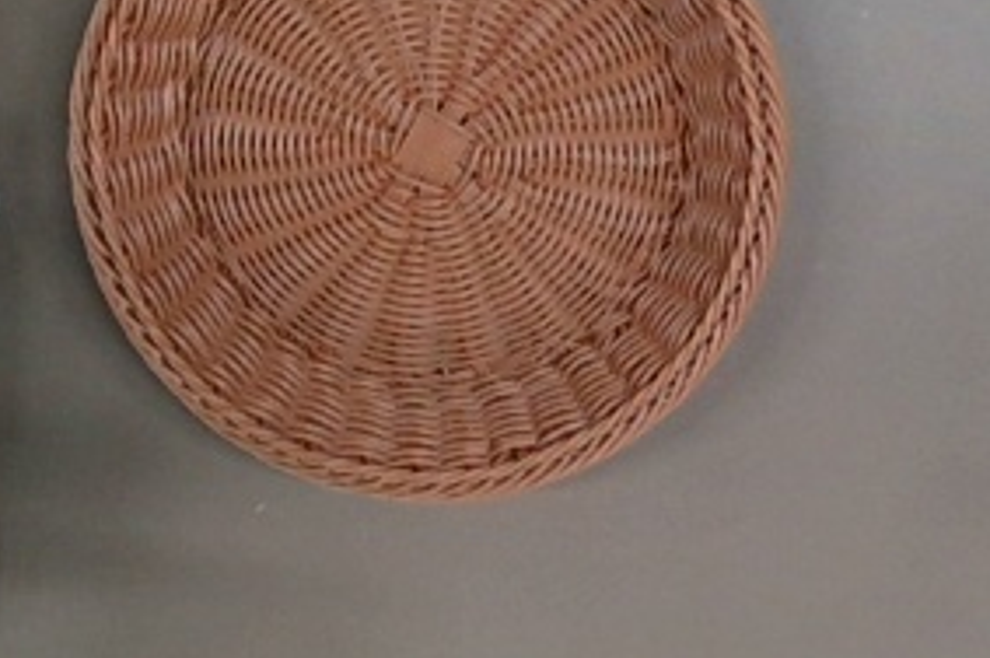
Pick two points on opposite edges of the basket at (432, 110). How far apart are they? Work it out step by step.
Physical span ≈ 28.8 cm
Opposite edges: (71, 145), (785, 145)
Apparent span = 785 − 71 = 714 px
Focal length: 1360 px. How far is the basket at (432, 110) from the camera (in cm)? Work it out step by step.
Distance from the camera = focal length × physical span ÷ apparent span = 1360 × 28.8 ÷ 714 = 54.9 cm
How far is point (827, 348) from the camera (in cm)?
62.7
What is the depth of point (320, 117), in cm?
58.4
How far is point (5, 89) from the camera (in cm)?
59.5
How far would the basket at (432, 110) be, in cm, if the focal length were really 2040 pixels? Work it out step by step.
Distance from the camera = focal length × physical span ÷ apparent span = 2040 × 28.8 ÷ 714 = 82.3 cm
